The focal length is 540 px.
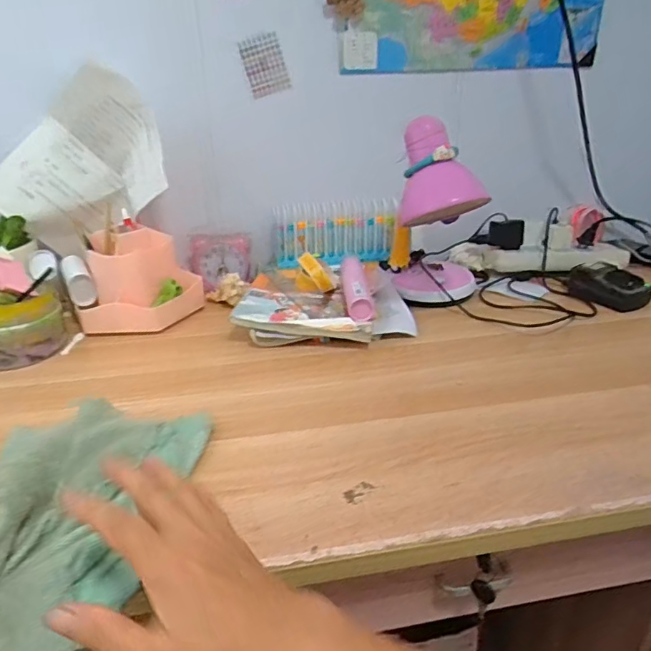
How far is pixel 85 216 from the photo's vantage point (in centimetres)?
82.6

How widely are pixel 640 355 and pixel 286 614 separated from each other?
60.8cm

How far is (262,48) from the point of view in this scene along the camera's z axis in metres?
0.795

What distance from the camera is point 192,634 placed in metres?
0.272

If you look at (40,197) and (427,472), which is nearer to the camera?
(427,472)

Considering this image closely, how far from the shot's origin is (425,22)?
806mm

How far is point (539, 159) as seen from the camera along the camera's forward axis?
1000mm

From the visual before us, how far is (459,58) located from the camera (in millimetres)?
834

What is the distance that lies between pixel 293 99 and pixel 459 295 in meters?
0.397

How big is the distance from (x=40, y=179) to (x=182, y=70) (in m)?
0.259

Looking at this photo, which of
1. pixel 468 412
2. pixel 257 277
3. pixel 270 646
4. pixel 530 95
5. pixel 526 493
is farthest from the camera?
pixel 530 95

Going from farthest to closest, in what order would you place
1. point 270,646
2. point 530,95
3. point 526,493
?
point 530,95, point 526,493, point 270,646

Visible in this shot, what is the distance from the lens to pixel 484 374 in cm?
61.6

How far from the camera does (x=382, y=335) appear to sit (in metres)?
0.710

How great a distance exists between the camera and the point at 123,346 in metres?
0.705

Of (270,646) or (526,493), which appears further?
(526,493)

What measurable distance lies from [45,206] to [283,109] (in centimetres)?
38.4

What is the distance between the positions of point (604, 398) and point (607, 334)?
15.9 cm

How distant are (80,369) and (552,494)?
1.739 feet

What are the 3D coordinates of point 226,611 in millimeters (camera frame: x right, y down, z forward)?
(-52, 149, 280)

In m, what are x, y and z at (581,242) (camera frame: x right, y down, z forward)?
(0.432, -0.139, 0.906)

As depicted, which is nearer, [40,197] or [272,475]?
[272,475]

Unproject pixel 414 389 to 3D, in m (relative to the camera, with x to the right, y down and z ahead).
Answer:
(0.099, 0.071, 0.599)
